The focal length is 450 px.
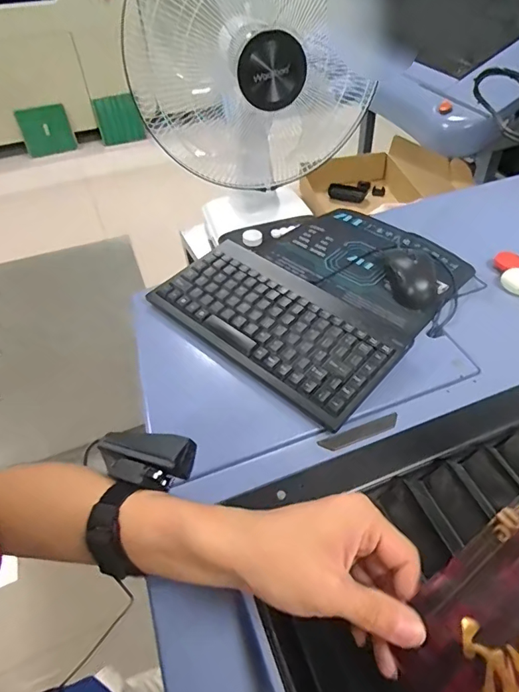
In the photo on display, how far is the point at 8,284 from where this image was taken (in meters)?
1.015

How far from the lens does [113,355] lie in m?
0.879

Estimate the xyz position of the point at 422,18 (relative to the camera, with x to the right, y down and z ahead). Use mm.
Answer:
(548, -1102, 1463)

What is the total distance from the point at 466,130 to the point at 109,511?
149.7cm

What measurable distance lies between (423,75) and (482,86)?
0.633 ft

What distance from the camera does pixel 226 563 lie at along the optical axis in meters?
0.272

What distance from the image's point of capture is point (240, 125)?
0.987 m

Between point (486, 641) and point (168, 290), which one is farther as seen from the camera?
point (168, 290)

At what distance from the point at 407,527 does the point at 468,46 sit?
5.551 ft

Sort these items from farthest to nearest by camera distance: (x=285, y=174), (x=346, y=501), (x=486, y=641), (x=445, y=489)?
(x=285, y=174)
(x=445, y=489)
(x=346, y=501)
(x=486, y=641)

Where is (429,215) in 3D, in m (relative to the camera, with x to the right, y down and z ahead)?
(0.271, -0.209, 0.706)

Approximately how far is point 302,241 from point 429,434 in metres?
0.345

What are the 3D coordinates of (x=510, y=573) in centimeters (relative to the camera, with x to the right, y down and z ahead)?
(13.1, 11.9, 23.5)

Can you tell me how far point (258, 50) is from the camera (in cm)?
76.0

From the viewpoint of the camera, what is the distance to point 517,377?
485 mm

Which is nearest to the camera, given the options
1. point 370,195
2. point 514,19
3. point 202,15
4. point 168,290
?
point 168,290

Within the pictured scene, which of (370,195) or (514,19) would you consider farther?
(514,19)

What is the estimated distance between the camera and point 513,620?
22.8cm

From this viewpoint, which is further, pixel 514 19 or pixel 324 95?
pixel 514 19

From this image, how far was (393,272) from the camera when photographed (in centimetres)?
59.9

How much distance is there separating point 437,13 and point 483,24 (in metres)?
0.158

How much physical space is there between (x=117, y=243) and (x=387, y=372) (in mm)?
853

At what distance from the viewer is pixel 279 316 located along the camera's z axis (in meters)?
0.528
